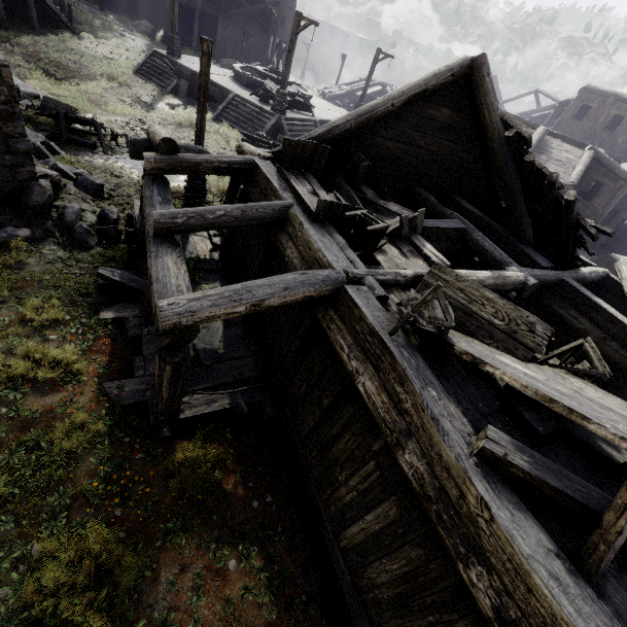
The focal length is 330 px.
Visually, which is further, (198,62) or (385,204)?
(198,62)

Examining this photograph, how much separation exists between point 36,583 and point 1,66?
903cm

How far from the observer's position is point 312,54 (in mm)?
67540

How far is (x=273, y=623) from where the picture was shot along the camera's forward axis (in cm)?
432

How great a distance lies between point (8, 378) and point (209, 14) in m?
46.9

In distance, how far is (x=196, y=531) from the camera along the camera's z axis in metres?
4.78

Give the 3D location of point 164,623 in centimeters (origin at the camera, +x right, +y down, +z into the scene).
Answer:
(-181, 375, 395)

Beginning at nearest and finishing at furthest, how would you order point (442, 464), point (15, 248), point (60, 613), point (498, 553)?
point (498, 553) → point (442, 464) → point (60, 613) → point (15, 248)

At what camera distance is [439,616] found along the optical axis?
132 inches

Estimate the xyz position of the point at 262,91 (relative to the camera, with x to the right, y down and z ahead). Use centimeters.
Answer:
(-331, -1434, 2143)

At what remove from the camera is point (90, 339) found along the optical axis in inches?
251

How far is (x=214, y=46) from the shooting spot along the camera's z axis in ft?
122

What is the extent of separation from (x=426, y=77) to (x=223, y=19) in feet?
122

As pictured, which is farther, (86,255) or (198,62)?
(198,62)

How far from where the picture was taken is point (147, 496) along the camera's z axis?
4854 millimetres

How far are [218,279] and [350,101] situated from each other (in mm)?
40538

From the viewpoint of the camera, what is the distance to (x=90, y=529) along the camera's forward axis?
13.7 ft

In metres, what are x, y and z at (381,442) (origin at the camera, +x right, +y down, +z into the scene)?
(0.85, 1.61, 4.10)

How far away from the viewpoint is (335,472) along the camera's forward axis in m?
4.92

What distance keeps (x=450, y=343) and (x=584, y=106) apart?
1191 inches

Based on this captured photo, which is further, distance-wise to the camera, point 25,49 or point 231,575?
point 25,49

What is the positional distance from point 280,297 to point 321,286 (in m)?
0.61

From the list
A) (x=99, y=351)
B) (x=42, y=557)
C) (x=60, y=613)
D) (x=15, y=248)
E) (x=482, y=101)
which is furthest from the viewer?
(x=482, y=101)
